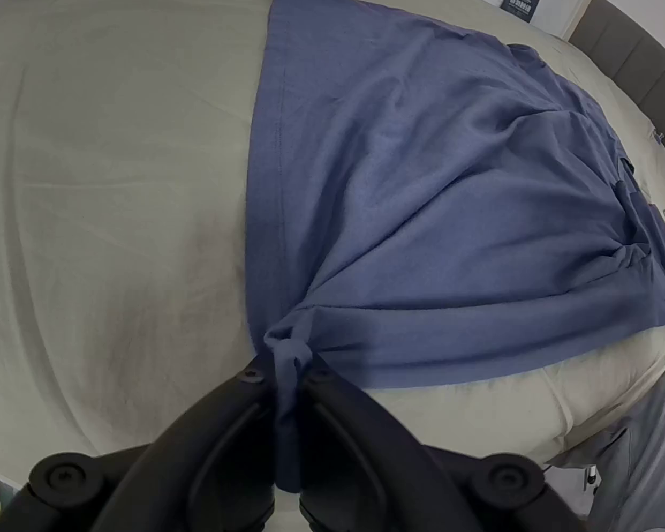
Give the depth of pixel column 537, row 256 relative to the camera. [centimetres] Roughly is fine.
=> 20
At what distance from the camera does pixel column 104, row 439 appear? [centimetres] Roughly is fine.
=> 10
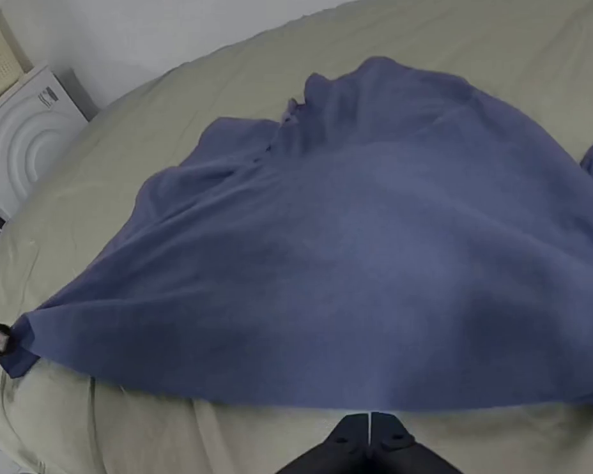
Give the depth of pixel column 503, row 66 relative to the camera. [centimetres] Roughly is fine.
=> 35
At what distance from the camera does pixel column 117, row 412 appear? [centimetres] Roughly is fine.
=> 27
